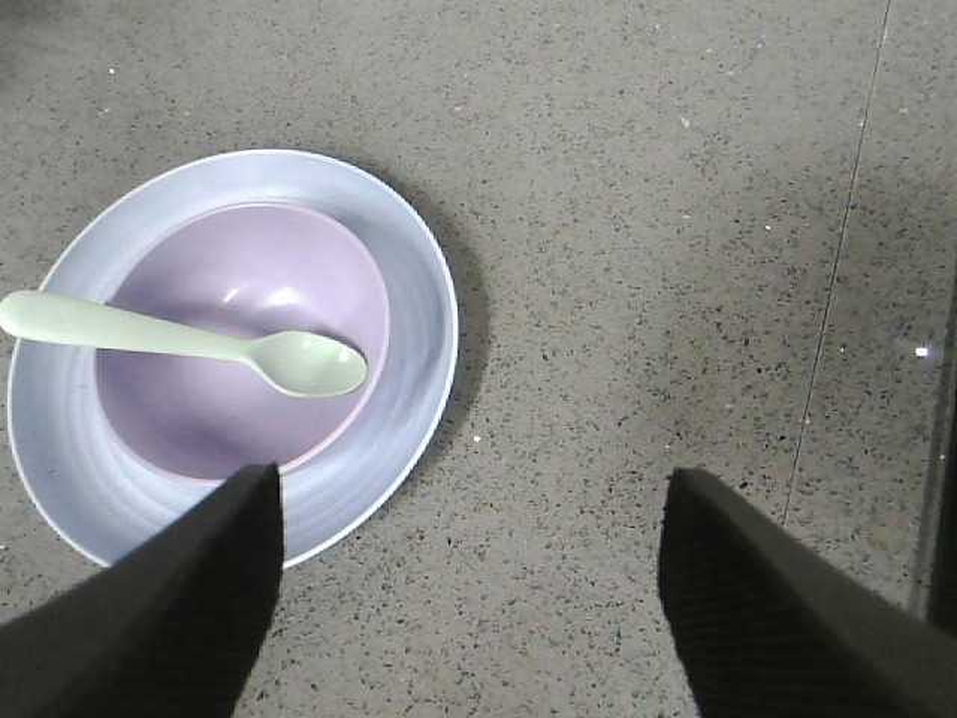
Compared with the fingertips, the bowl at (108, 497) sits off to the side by 7 inches to the left.
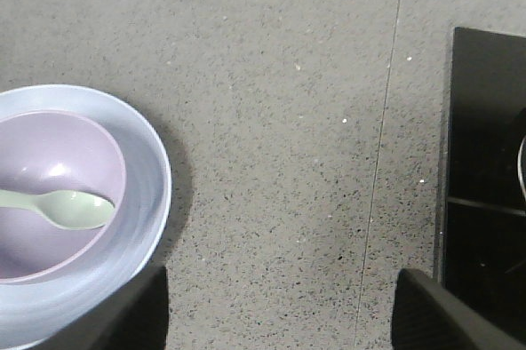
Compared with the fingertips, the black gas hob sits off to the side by 7 inches to the right.
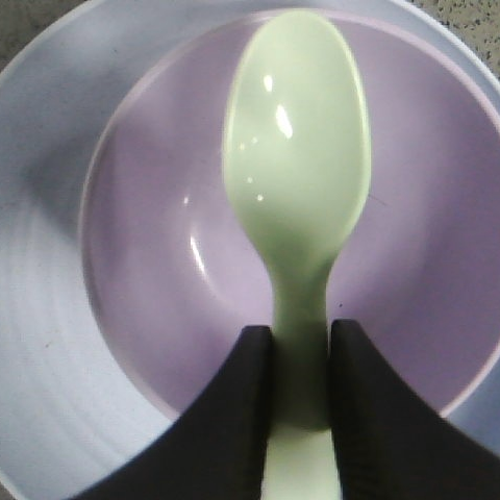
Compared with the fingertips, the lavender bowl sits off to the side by 2 inches to the right.
